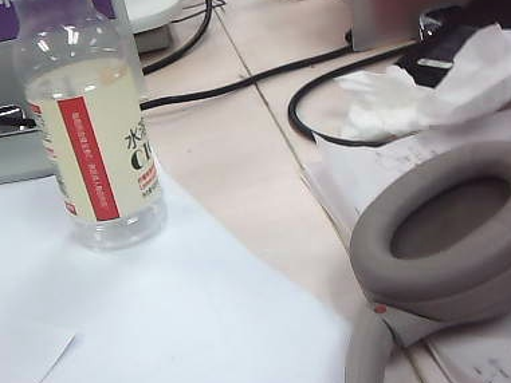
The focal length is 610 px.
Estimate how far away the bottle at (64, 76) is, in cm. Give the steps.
Real size: about 5.9 cm
Endpoints: (26, 90), (125, 56)
Apparent size = sqrt((125 - 26)^2 + (90 - 56)^2) = 105 px
Depth = focal length * real size / apparent size = 610 * 5.9 / 105 = 34.3 cm
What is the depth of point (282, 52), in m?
0.634
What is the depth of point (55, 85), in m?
0.336
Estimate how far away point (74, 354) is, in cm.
31.8
